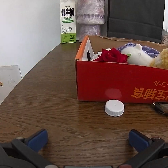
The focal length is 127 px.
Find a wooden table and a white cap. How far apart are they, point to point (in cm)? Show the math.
Wooden table: pixel (49, 88), depth ≈ 24.8 cm
White cap: pixel (114, 108), depth ≈ 18.7 cm
Offset in the image plane ≈ 12.3 cm
Depth offset = 24.8 − 18.7 = 6.1 cm
Distance = √(offset in the image plane² + depth offset²) = √(12.3² + 6.1²) = 13.7 cm
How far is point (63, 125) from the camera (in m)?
0.17
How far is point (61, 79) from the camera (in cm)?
27.7
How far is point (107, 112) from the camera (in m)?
0.19
